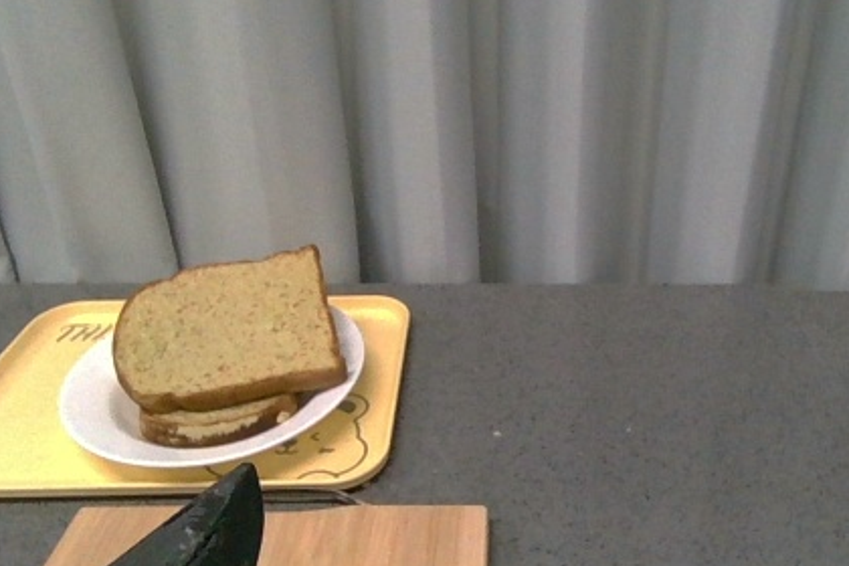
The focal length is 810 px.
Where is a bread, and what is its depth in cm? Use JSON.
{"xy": [223, 334], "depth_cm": 51.4}
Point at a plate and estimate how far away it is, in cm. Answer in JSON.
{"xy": [98, 415], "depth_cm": 51.9}
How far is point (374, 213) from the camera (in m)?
0.729
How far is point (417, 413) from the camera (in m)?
0.574
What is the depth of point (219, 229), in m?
0.721
